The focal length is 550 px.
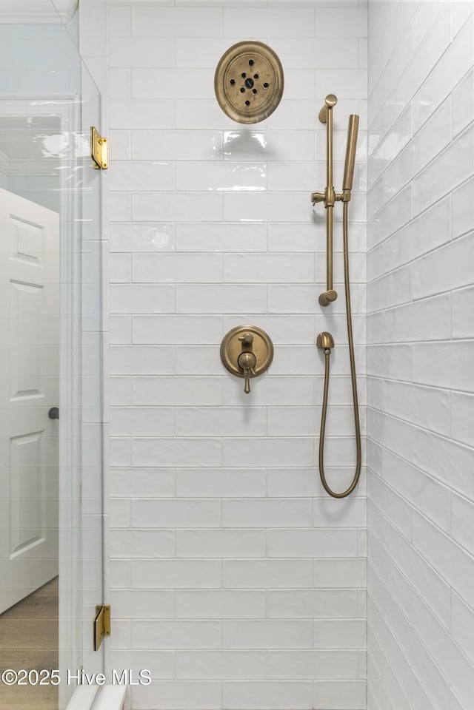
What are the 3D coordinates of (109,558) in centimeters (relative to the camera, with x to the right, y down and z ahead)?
(-39, 63, 169)

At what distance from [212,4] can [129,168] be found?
1.83 feet

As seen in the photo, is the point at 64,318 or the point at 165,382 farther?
the point at 165,382

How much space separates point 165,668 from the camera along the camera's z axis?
1687 mm

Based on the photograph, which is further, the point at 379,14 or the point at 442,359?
the point at 379,14

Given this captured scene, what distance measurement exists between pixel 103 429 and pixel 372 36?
143 cm

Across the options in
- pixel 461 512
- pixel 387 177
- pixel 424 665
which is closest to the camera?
pixel 461 512

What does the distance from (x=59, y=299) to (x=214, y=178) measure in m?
0.65

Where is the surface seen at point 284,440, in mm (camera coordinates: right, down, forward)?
(147, 263, 1697)

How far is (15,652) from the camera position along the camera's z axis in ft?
3.56

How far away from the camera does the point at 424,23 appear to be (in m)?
1.18

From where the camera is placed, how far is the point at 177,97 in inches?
66.5

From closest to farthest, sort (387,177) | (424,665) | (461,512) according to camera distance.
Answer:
(461,512) → (424,665) → (387,177)

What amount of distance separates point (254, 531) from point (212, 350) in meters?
0.57

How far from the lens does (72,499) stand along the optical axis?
1.44 m

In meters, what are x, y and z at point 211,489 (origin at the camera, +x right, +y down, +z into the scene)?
(-0.08, 0.42, 1.70)

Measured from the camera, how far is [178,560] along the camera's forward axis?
169 centimetres

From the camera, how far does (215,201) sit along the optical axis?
1691 millimetres

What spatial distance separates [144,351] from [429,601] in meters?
1.03

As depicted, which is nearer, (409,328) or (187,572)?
(409,328)

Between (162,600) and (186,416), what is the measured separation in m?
0.57

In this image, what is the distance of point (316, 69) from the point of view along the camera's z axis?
5.53ft

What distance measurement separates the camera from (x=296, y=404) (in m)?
1.70
